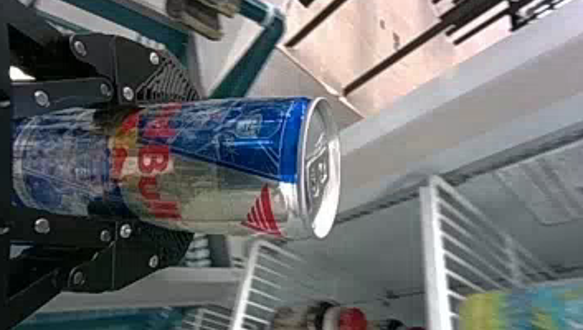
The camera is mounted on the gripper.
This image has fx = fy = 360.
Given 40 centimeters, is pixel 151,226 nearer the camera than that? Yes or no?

Yes.

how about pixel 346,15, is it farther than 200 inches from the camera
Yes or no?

No.

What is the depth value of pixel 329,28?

146.6 centimeters.

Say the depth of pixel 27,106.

10.7 centimeters.

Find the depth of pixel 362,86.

144.4 centimeters.

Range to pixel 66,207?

15.1 centimeters.

